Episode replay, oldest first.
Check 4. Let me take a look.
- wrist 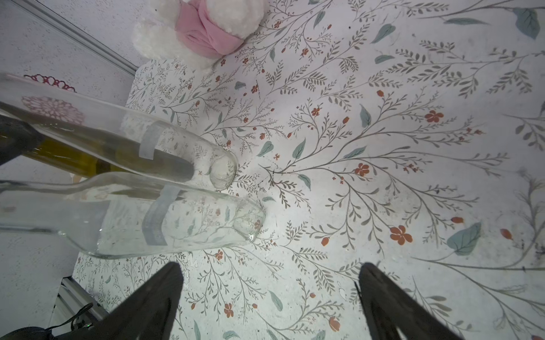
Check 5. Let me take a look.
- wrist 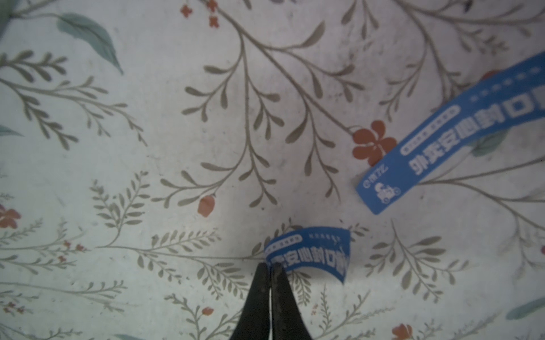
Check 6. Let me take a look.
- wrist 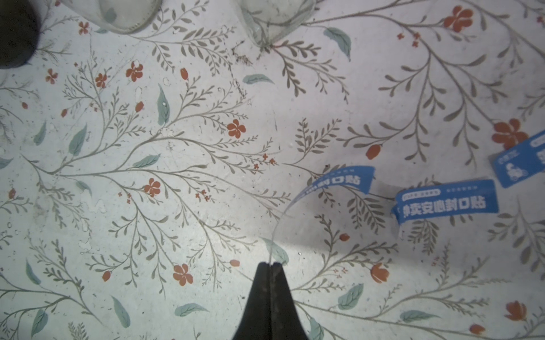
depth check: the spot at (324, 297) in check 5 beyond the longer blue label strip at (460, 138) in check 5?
yes
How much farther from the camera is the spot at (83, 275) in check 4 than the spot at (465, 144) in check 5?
47.1 centimeters
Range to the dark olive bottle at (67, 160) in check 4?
26.4 centimeters
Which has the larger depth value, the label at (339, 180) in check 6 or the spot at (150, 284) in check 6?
the spot at (150, 284) in check 6
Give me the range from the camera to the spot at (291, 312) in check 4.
23.9 centimeters
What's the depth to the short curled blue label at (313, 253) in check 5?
9.6 centimeters
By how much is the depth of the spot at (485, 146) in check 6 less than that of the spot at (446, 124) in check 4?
8.2 centimeters
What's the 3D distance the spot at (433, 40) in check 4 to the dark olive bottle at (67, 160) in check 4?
50.1 centimeters
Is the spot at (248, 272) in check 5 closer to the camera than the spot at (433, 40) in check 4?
yes
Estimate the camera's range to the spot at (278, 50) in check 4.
36.5 centimeters
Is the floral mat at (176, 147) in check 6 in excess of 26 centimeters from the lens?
no
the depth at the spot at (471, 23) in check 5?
7.1 centimeters
